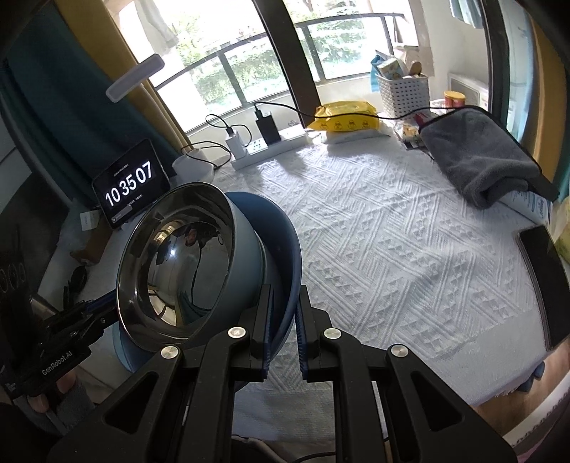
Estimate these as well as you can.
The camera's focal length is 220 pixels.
Quick check: how far is pixel column 427, row 377 from the white quilted tablecloth @ column 392, row 249? Write numbers in words.
Twenty-one centimetres.
How far back from the lens is pixel column 260, row 222? Write numbers in words.
Sixteen centimetres.
What distance separates the white quilted tablecloth @ column 392, row 249 from the camera? Write numbers in words.
Twenty-four centimetres.
Given pixel column 427, row 377 and pixel column 201, row 151, return the one closer to the camera.
Pixel column 427, row 377.
Which is the more faraway one, pixel column 348, row 325 or pixel column 295, row 51?
Pixel column 295, row 51.
Under 96 centimetres from the camera, pixel column 117, row 250?
Yes.
From the camera's point of view, is pixel column 203, row 166 more than 92 centimetres away?
No.
